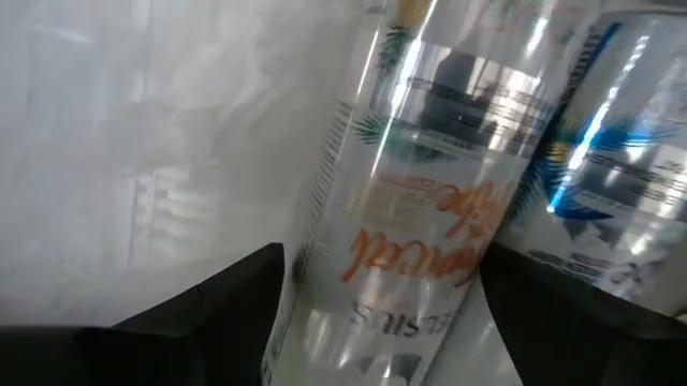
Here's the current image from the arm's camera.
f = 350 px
**Question:** So how far away from us is the spot at (x=69, y=85) in this picture?
**Answer:** 11.5cm.

**Question:** Please tell me the depth of the spot at (x=158, y=276) as seen from the camera.
**Answer:** 14.3cm.

**Question:** Checking: how far is the spot at (x=84, y=308) from my camera right now?
**Answer:** 14.5cm.

**Question:** Looking at this photo, what's the depth of the spot at (x=610, y=90)?
**Answer:** 8.8cm.

**Question:** depth check: the spot at (x=594, y=237) vs the spot at (x=594, y=313), which is farther
**Answer:** The spot at (x=594, y=237).

**Question:** Find the depth of the spot at (x=52, y=72).
**Answer:** 11.3cm.

